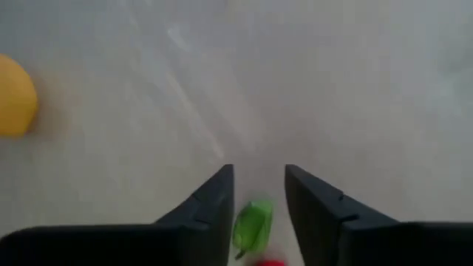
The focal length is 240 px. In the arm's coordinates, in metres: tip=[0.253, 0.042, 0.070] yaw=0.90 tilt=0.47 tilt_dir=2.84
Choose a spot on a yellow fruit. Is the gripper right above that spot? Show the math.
Yellow fruit: pixel (18, 99)
Going straight down, the gripper lands at: (273, 164)
Error right in the image ≈ -0.200 m
Error up in the image ≈ 0.052 m
Image right, in the arm's axes = (cos(yaw), sin(yaw)) = (cos(0.90), sin(0.90)) = (0.622, 0.783)
Image up, in the arm's axes = (-sin(yaw), cos(yaw)) = (-0.783, 0.622)
Move = error right * image right + error up * image up = -0.200 * (0.622, 0.783) + 0.052 * (-0.783, 0.622) = (-0.165, -0.124) m
Goal = tip + move = (0.253, 0.042) + (-0.165, -0.124) = (0.088, -0.082) m
Distance to move = sqrt((-0.165)^2 + (-0.124)^2) = 0.206 m
Lined up (within 0.02 m)? 0.206 >= 0.02, so no
